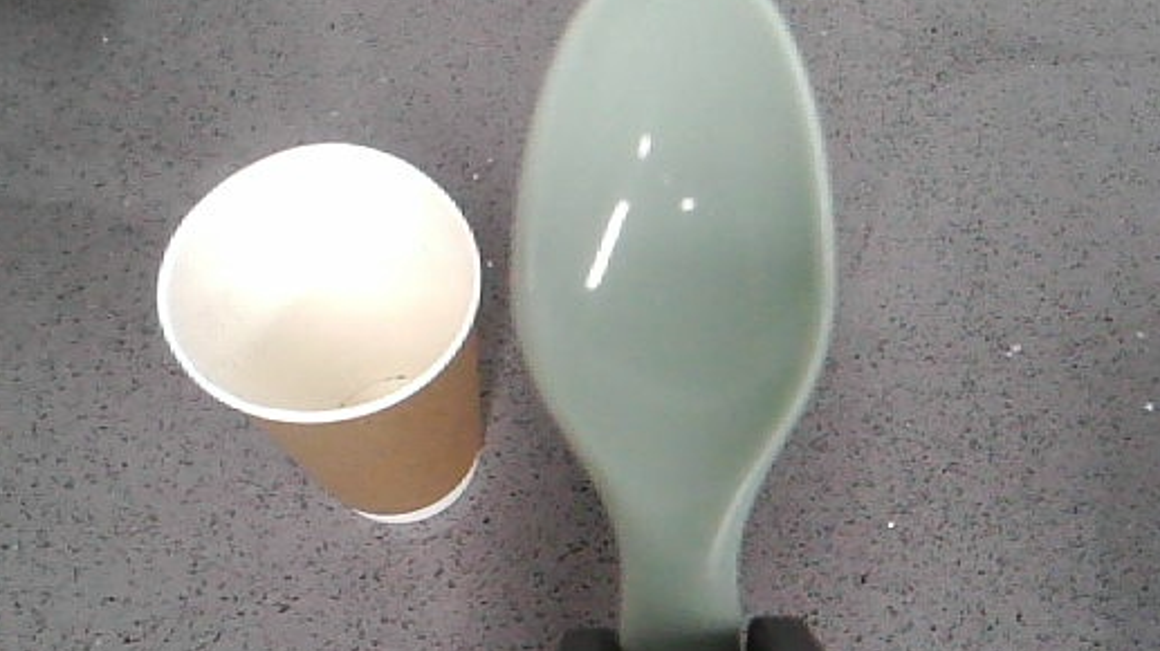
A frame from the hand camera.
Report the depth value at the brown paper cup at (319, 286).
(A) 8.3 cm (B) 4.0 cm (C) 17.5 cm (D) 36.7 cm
D

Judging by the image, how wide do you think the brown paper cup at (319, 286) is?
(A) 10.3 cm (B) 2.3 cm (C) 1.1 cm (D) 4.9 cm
A

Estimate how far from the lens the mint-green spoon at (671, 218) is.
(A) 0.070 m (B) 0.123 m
B

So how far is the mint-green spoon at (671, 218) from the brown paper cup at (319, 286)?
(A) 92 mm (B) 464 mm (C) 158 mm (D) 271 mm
D

